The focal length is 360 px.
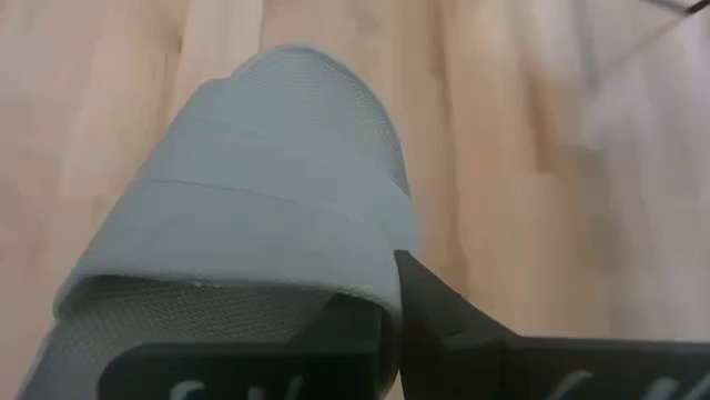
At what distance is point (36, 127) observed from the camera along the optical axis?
0.19 meters

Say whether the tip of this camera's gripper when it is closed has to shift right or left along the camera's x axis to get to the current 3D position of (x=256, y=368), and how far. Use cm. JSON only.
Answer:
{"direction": "left", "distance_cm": 2.0}

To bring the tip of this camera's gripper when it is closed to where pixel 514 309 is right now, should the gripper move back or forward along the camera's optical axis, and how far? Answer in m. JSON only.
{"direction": "forward", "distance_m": 0.121}

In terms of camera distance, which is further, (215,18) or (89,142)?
(215,18)

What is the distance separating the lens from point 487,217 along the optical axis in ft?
0.80

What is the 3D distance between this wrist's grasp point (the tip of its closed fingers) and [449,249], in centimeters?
13.3

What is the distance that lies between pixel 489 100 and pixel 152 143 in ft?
0.77

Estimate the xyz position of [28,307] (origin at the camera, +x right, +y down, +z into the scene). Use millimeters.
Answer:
(-153, 50, 168)

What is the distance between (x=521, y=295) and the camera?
23.4 cm

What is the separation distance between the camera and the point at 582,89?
0.30 metres

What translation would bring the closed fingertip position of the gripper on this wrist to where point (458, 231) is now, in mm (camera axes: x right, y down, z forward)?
(60, 1, 127)

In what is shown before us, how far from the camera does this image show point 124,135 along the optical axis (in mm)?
201

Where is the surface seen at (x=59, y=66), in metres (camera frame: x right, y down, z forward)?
(-0.168, -0.078, 0.204)

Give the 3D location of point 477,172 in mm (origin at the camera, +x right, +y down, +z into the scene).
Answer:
(89, -20, 253)

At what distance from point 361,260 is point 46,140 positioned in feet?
0.66

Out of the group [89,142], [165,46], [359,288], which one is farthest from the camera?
[165,46]

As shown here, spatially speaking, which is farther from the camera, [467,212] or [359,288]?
[467,212]

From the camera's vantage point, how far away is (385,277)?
86 mm

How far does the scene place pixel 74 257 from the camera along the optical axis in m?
0.18

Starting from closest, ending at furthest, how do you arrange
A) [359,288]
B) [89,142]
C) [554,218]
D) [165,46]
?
[359,288] < [89,142] < [165,46] < [554,218]

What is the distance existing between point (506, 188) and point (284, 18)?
0.20 m

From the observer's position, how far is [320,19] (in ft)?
0.84

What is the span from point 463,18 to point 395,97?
0.10 metres

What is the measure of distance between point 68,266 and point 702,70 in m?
0.55

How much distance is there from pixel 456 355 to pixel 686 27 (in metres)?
0.50

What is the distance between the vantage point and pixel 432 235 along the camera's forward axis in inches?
9.08
